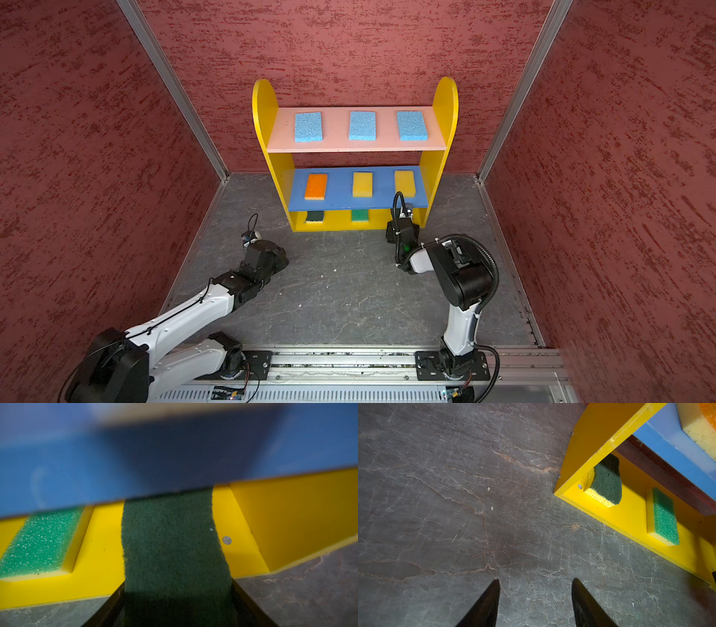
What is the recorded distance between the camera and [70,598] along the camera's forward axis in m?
0.125

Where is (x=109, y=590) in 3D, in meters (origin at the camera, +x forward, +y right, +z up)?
(0.126, -0.067, -0.074)

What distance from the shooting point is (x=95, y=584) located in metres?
0.130

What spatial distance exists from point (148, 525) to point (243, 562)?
4.29 inches

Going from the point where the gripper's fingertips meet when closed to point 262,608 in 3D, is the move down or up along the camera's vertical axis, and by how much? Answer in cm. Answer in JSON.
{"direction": "down", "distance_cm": 3.4}

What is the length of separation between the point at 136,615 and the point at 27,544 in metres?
0.164

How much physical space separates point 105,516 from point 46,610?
108 mm

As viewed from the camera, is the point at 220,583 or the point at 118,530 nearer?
the point at 220,583

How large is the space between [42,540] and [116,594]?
13.2cm

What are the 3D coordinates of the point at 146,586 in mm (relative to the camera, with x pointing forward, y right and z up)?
(66, -16, -37)

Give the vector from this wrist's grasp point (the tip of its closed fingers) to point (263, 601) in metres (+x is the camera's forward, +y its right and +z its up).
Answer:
(0.025, 0.084, -0.030)

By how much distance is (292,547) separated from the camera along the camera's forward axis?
0.094m

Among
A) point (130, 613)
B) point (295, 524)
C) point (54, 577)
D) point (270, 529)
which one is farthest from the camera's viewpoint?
point (54, 577)

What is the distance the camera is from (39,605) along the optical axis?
12.9 cm

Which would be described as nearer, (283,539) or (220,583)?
(220,583)

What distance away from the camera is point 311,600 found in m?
0.117

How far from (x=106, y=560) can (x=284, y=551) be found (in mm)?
174

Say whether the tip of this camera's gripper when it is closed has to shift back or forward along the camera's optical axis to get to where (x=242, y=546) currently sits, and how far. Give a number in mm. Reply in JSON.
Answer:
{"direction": "forward", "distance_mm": 43}

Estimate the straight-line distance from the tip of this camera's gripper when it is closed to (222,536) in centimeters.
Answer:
7.9

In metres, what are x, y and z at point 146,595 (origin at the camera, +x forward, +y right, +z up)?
(0.065, -0.016, -0.041)

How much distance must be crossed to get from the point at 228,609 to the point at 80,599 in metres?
0.147

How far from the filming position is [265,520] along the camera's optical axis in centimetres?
12.0

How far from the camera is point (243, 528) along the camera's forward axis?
0.487 feet

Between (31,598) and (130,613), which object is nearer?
(130,613)

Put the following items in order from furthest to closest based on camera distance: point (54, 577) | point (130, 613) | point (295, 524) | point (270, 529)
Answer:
point (54, 577)
point (270, 529)
point (295, 524)
point (130, 613)

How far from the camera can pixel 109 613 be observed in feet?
0.205

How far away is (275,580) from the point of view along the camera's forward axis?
12.8cm
